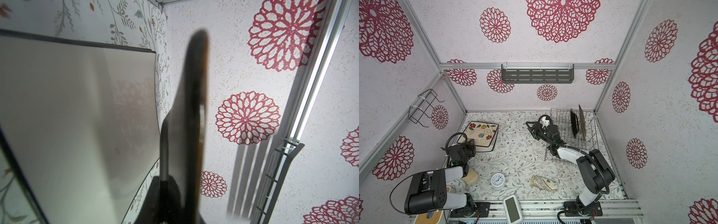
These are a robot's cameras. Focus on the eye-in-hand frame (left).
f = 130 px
(1) Determine whether the spot at (318, 69) is positioned farther from the camera than the spot at (294, 135). (Y/N)
Solution: N
(2) What's the range from the camera to the spot at (278, 93)? Answer in cm. No need to be exact. Reply in plain English.
Solution: I'd estimate 41 cm.
(3) From the camera, how far is the spot at (73, 27)? Answer in cm. No need to be exact. Reply in plain English.
Solution: 13 cm from the camera.
(4) Based on this photo, what's the distance between the spot at (212, 169) and the spot at (278, 93)? Answer in cm. No need to be exact. Reply in plain English.
Solution: Looks like 41 cm.
(5) Between the spot at (304, 120) and the spot at (220, 137), which is at greater depth? Reply in plain English.
Solution: The spot at (220, 137) is the farther one.
(6) What is the distance between the camera and the spot at (212, 169)? Answer in cm. No need to be exact. Reply in plain English.
Solution: Approximately 61 cm.
(7) The spot at (304, 120) from the spot at (318, 69), distance? Answer in cm. No need to be exact. Reply in plain English.
Solution: ~14 cm
